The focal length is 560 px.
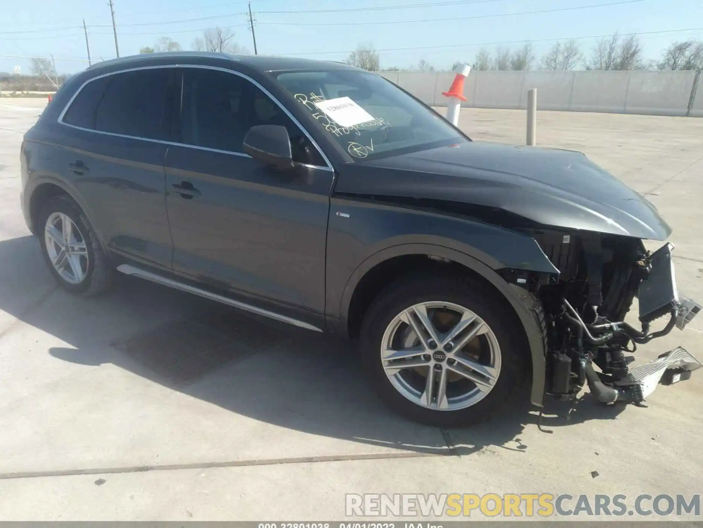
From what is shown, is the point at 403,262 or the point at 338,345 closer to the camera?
the point at 403,262

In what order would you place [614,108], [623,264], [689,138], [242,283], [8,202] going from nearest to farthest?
[623,264] → [242,283] → [8,202] → [689,138] → [614,108]

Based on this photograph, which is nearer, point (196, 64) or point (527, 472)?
point (527, 472)

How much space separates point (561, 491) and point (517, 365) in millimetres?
589

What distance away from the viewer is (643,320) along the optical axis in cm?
287

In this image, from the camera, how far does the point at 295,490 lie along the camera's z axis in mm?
2583

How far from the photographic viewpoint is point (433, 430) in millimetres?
2997

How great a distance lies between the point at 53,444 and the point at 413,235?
6.99 ft

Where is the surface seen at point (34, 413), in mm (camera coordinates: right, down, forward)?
(-1774, 837, 3177)

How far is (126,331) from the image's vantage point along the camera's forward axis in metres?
4.18

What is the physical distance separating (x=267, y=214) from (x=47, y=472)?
169 cm

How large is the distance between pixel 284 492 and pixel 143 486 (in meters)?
0.66

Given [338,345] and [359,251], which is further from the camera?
[338,345]

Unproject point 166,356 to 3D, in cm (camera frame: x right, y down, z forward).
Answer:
(-125, 62, 381)

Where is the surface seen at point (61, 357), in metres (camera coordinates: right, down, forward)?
(-1.94, 0.63, 3.78)

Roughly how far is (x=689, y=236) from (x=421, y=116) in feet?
13.1

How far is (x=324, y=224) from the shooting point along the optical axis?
9.94ft

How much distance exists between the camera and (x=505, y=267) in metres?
2.54

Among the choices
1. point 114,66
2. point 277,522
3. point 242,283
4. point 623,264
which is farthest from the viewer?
point 114,66

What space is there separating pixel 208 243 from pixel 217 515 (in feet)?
5.55

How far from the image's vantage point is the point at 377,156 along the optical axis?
10.4 ft

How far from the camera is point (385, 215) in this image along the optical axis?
285 cm

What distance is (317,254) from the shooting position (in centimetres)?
310
